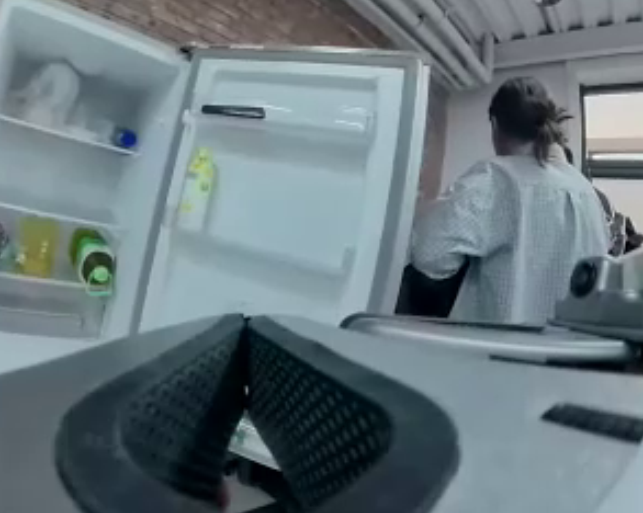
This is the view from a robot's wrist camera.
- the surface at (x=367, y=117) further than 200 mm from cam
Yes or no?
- yes
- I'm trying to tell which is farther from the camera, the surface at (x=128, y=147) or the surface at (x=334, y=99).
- the surface at (x=128, y=147)
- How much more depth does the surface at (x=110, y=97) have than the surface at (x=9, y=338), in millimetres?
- 203 mm
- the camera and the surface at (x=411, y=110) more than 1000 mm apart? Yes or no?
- no
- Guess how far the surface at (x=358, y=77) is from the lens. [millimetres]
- 553 mm
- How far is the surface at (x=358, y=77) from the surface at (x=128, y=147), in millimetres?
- 654 mm
